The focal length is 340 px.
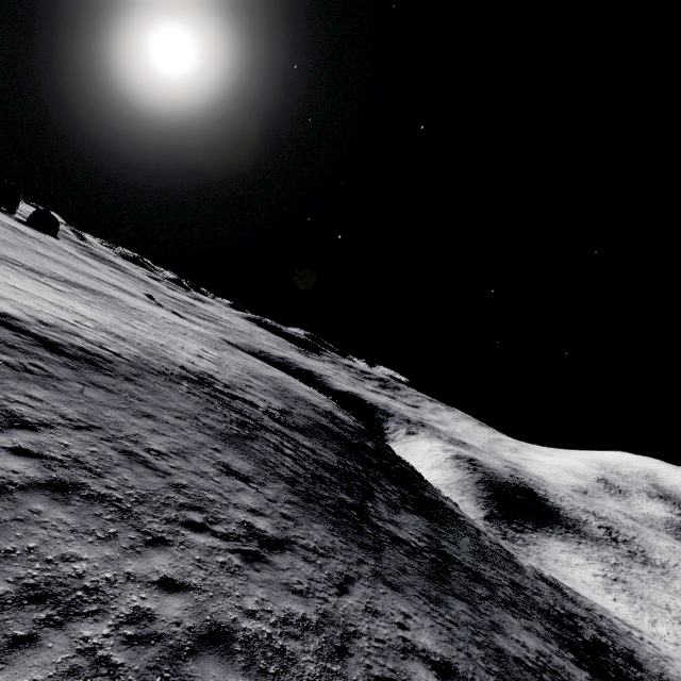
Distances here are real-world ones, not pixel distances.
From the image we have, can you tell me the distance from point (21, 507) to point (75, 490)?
1.04 meters

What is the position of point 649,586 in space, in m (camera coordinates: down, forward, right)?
(44.69, 61.78, 56.09)

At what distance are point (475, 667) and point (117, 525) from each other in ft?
35.8

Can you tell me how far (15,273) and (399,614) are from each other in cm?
2797

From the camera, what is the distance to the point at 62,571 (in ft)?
17.2

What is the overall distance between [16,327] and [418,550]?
1909cm

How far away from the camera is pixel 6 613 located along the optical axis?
4.34 metres

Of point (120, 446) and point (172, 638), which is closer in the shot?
point (172, 638)

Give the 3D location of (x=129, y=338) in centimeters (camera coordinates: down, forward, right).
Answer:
(-9, 1936, -1201)

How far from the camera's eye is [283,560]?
891 cm

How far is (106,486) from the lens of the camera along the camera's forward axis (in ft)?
24.5

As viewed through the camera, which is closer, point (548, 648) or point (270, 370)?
point (548, 648)

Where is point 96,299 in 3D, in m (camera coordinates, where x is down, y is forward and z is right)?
(-3.24, 26.97, -19.34)

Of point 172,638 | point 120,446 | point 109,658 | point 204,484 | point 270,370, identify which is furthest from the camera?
point 270,370

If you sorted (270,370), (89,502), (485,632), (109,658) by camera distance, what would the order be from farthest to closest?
(270,370)
(485,632)
(89,502)
(109,658)

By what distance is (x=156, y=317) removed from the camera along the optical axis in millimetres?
34000

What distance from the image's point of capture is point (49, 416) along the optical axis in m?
8.67

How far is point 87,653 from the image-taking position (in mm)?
4457

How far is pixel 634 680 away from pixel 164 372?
3054 cm

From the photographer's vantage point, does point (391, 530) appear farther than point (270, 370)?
No

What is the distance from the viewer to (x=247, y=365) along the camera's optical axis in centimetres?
3173

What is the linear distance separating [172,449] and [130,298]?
3559 cm

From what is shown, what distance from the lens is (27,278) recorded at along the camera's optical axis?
22.0 metres
